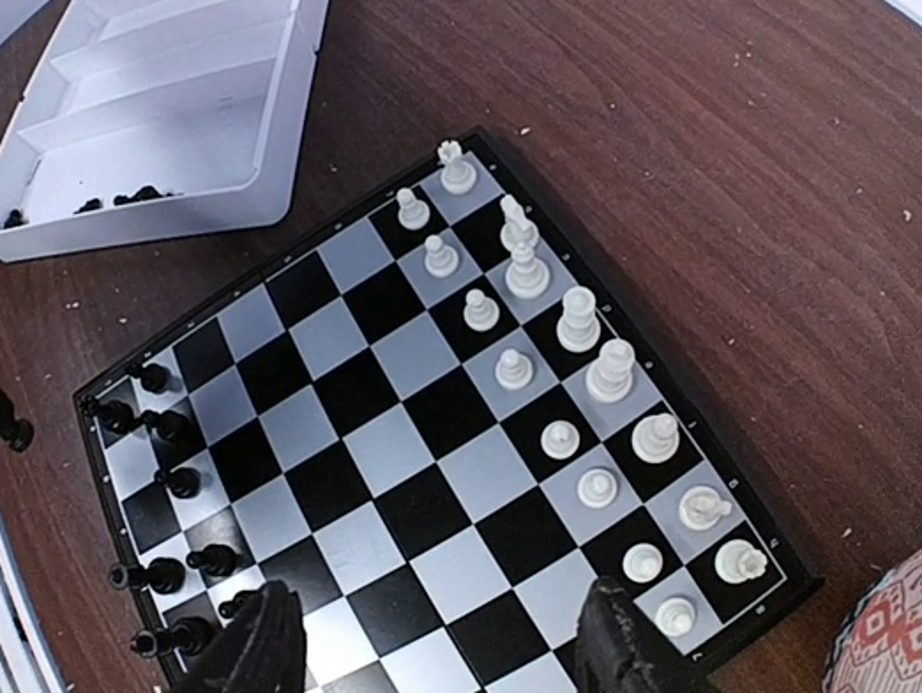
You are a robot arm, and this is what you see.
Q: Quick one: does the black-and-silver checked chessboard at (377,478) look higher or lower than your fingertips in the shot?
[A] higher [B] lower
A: A
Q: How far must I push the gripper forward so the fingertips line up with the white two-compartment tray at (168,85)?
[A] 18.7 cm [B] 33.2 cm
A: B
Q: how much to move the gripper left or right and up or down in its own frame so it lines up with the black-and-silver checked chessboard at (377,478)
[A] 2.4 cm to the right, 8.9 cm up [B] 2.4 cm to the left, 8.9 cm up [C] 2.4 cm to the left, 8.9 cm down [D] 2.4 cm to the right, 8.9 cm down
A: C
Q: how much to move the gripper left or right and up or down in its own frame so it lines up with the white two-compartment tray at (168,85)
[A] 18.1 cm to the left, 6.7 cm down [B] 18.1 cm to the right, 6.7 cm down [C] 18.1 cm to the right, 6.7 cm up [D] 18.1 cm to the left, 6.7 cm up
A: D
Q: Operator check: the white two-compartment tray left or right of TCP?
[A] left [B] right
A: A
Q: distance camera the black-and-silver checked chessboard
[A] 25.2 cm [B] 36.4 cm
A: A
